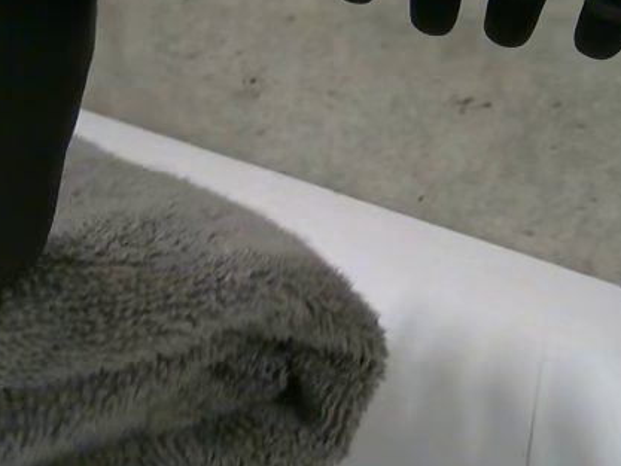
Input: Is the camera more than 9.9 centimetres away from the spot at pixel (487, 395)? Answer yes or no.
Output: yes
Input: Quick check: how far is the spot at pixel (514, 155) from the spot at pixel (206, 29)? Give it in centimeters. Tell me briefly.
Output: Estimated: 31.5 centimetres.
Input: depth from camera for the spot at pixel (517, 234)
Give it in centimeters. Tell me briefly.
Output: I'd estimate 49.0 centimetres.
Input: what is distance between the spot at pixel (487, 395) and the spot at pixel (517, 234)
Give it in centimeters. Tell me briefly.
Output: My estimate is 28.5 centimetres.
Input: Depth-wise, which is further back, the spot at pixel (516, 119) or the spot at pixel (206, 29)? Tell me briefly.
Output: The spot at pixel (206, 29) is the farther one.
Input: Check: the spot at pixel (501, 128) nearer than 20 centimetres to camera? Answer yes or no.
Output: no
